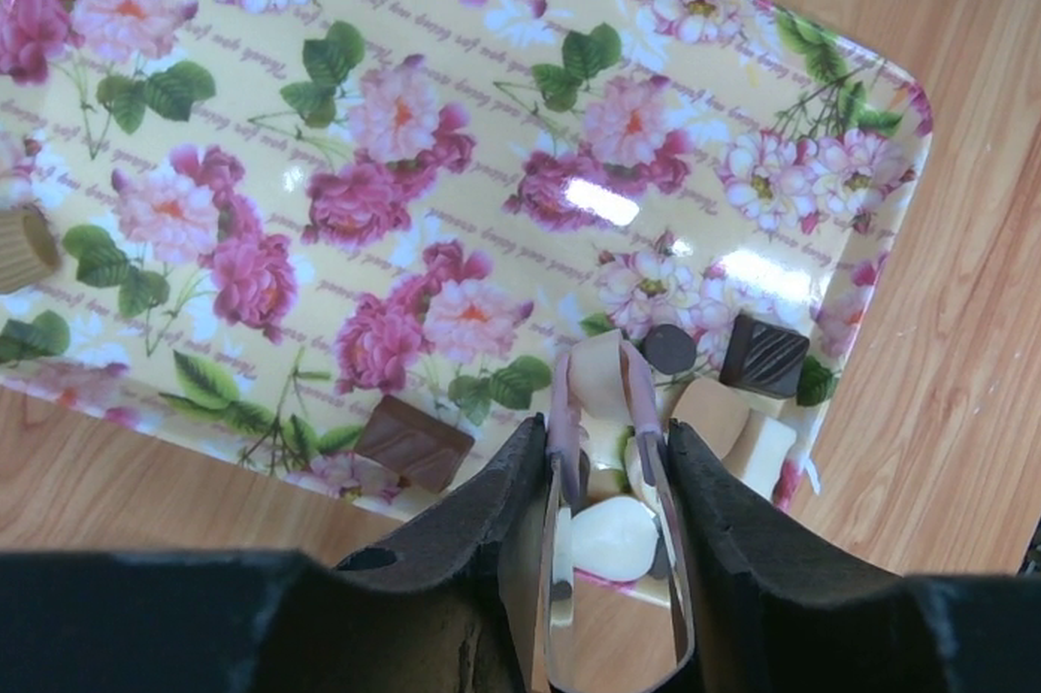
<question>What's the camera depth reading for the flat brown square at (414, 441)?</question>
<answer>0.219 meters</answer>
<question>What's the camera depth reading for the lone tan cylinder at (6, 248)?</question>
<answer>0.198 meters</answer>
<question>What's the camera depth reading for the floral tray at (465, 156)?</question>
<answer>0.226 meters</answer>
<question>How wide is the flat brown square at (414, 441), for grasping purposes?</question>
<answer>0.022 meters</answer>
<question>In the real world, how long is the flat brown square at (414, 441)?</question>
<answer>0.035 meters</answer>
